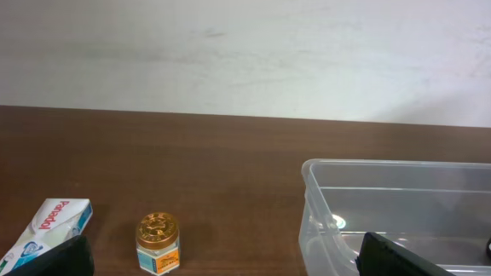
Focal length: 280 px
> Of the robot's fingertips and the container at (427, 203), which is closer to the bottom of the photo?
The robot's fingertips.
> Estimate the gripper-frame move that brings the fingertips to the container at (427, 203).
Right 0.223m; down 0.116m; forward 0.181m.
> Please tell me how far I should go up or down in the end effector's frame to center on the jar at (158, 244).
Down 0.114m.
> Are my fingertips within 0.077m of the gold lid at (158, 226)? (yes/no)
No.
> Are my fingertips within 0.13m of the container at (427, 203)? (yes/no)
No.
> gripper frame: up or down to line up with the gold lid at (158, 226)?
Down.
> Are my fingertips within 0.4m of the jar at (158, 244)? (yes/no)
Yes.
